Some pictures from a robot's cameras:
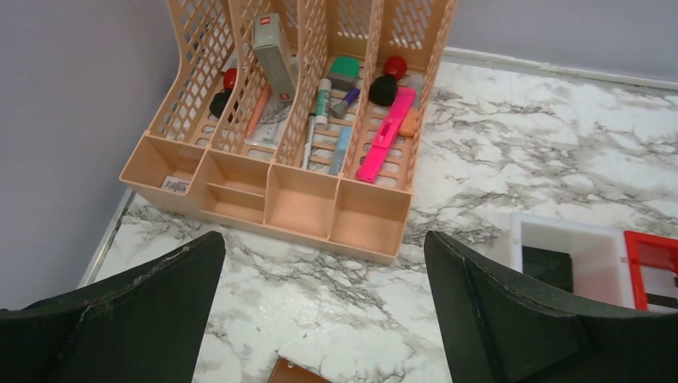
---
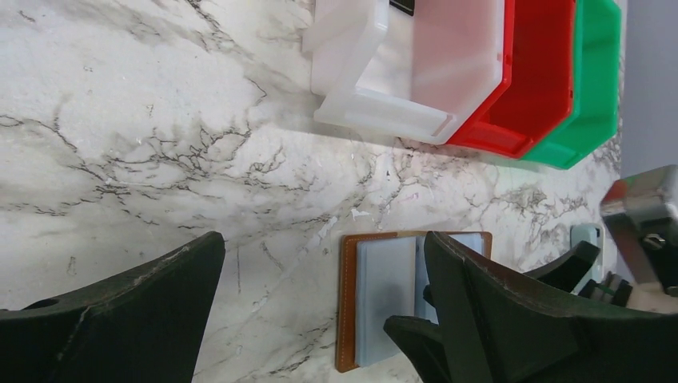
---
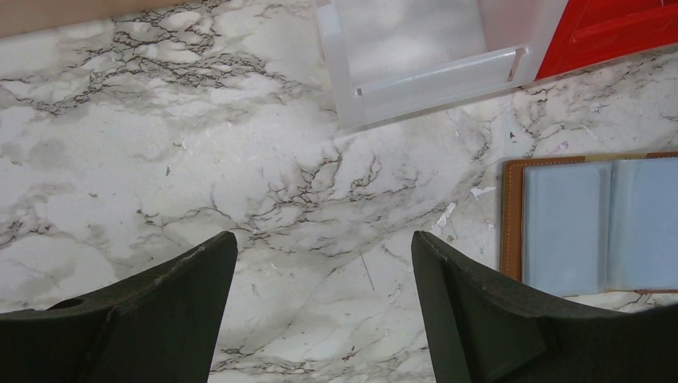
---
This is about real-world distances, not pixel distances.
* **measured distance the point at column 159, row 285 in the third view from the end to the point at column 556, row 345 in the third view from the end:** 3.7 inches.
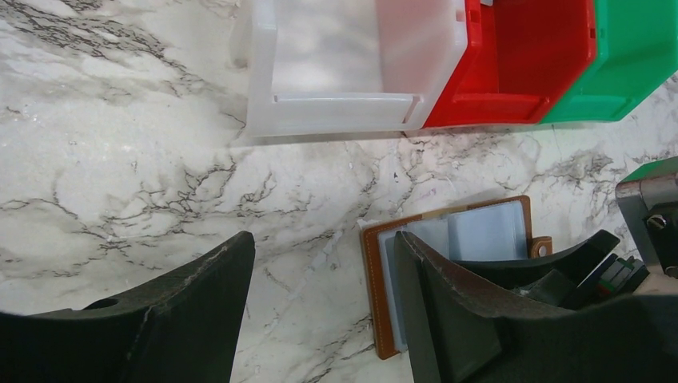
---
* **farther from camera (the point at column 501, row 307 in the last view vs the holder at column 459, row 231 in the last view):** The holder at column 459, row 231 in the last view.
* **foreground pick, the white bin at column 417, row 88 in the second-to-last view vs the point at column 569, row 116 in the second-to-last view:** The white bin at column 417, row 88 in the second-to-last view.
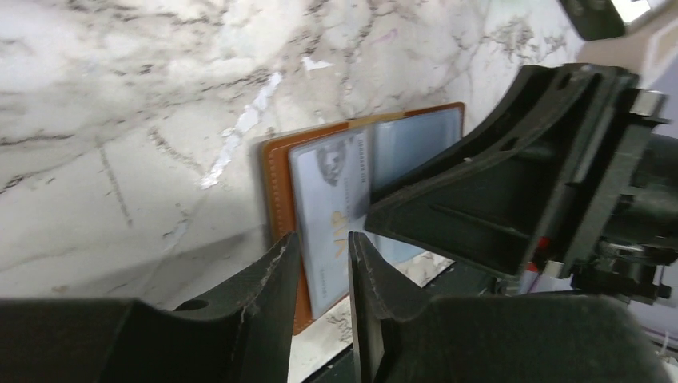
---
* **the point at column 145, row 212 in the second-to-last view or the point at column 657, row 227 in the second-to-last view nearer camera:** The point at column 657, row 227 in the second-to-last view.
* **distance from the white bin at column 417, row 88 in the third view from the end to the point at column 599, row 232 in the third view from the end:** 6.7 inches.
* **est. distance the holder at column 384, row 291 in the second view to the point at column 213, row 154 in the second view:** 6.4 inches.
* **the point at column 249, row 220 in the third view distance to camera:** 9.6 inches.
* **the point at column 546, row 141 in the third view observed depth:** 9.5 inches.
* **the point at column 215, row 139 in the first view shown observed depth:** 16.5 inches.
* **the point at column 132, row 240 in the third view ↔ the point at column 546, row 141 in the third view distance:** 11.9 inches.
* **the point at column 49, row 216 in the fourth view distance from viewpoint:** 7.2 inches.
